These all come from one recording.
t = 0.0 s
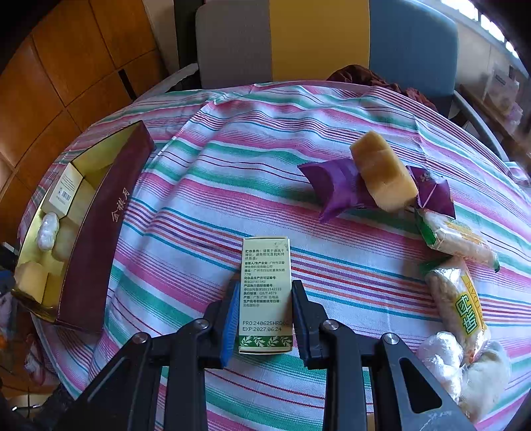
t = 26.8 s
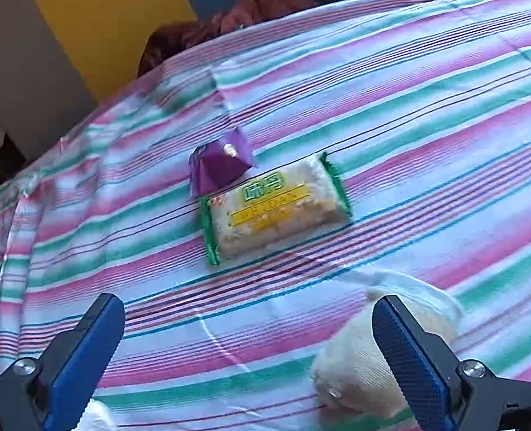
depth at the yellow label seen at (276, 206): 236 millimeters.
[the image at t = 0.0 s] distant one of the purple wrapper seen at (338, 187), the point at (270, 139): The point at (270, 139).
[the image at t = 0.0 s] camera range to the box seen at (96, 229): 146 millimeters.
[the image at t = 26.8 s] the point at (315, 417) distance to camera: 166 millimeters.
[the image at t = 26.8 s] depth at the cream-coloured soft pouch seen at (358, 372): 137 millimeters.
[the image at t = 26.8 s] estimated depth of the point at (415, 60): 298 millimeters.
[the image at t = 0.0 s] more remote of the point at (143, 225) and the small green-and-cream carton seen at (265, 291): The point at (143, 225).
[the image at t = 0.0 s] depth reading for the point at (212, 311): 91 millimeters.
